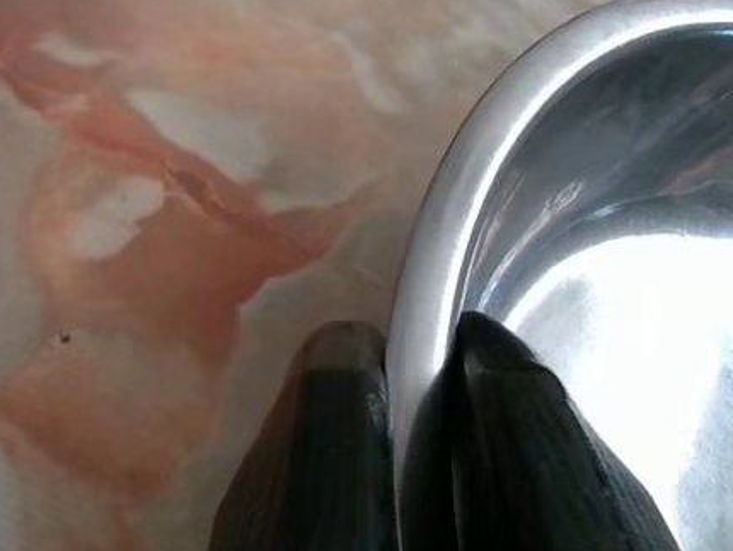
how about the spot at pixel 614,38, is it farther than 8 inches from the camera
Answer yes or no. no
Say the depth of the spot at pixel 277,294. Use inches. 5.6 inches
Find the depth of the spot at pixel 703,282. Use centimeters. 15.6 centimeters
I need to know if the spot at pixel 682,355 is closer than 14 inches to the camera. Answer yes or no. yes
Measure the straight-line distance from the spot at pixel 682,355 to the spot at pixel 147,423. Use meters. 0.110 meters
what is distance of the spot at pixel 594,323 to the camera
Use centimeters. 14.4 centimeters
